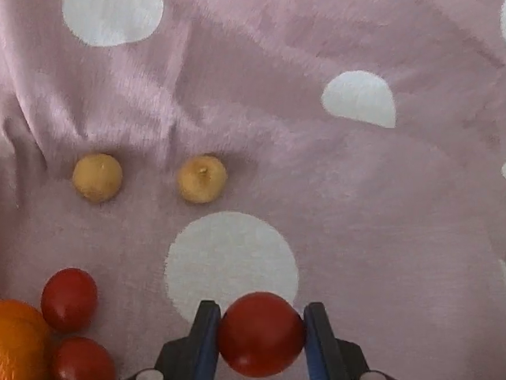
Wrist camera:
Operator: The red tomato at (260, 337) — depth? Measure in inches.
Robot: About 4.2 in
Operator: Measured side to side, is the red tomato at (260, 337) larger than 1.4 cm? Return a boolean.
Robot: True
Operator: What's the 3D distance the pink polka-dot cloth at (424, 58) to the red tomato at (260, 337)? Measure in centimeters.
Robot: About 25.1 cm
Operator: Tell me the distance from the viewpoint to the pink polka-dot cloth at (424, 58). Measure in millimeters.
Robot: About 242 mm
